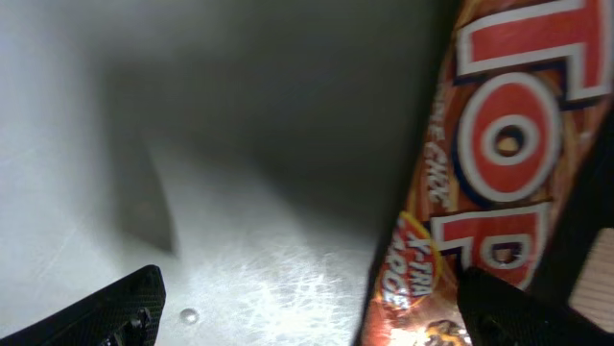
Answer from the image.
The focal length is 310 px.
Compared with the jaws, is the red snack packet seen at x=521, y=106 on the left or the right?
right
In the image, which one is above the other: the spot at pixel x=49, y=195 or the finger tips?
the spot at pixel x=49, y=195
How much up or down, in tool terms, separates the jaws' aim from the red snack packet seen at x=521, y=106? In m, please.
up by 0.053 meters
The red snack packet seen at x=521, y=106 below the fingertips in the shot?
no
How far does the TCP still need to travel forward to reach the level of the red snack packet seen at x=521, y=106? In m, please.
0.006 meters
